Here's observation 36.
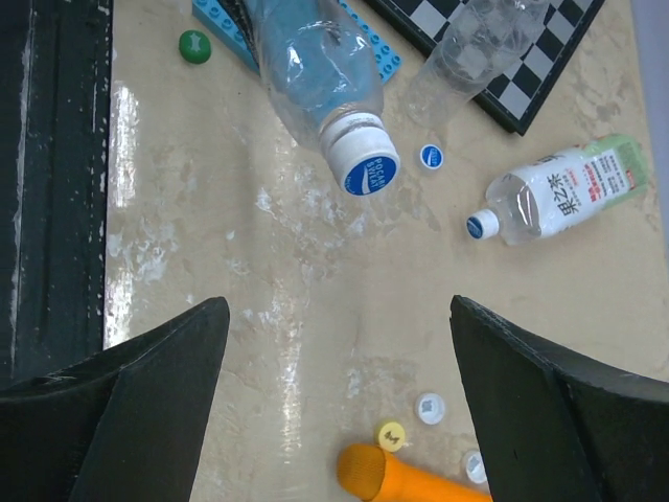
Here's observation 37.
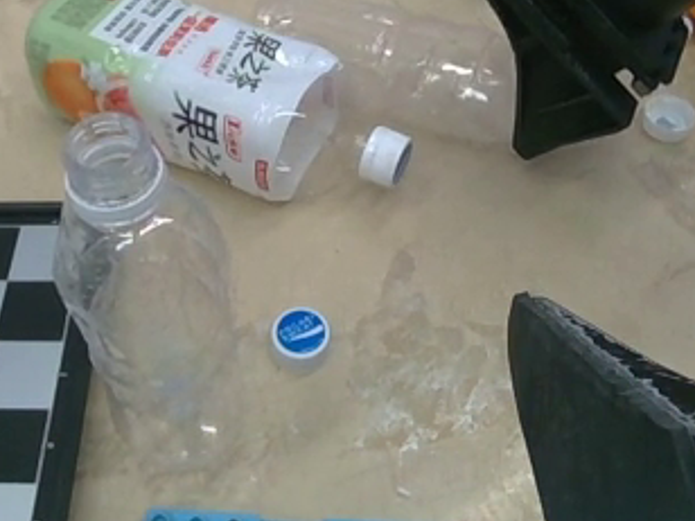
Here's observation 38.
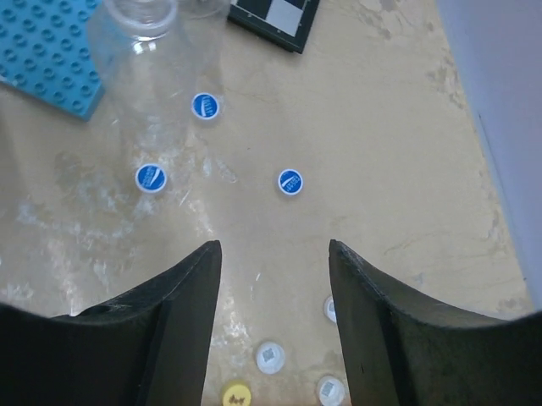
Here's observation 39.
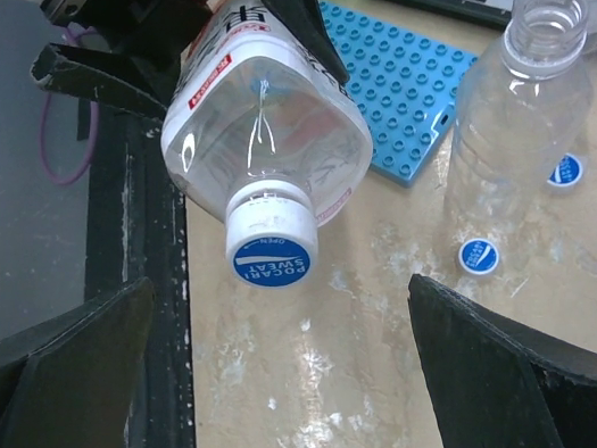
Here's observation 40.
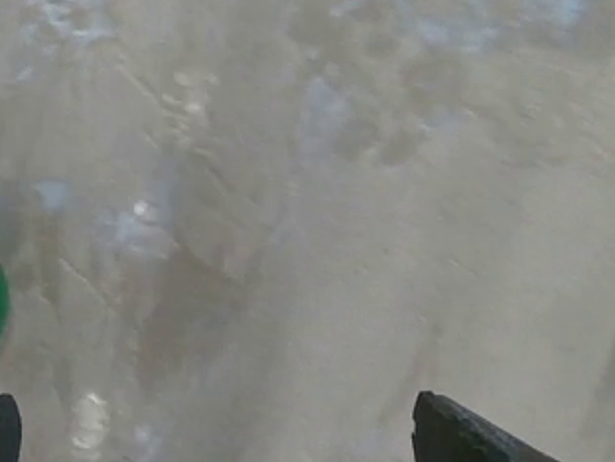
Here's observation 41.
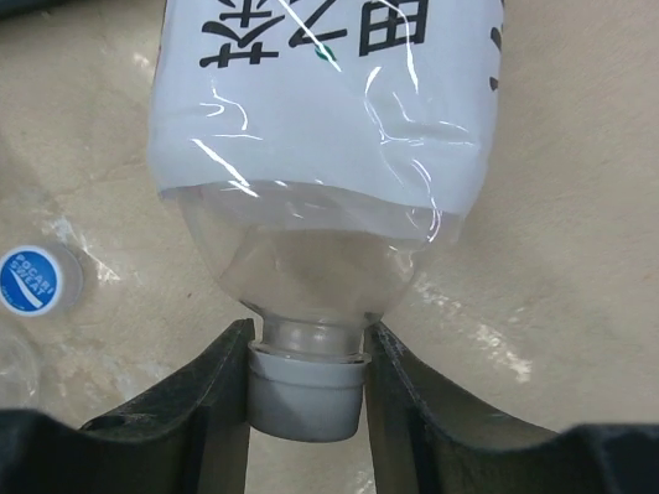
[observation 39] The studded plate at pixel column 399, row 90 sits 0.396 metres from the camera.
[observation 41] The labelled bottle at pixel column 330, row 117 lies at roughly 0.099 metres from the camera.
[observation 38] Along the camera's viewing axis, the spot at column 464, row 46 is 0.482 metres out.
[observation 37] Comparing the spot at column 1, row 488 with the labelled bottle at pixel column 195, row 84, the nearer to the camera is the spot at column 1, row 488.
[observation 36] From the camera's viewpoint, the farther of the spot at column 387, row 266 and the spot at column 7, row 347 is the spot at column 387, row 266.
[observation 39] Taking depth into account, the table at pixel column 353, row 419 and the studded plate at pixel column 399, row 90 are 0.277 metres apart.
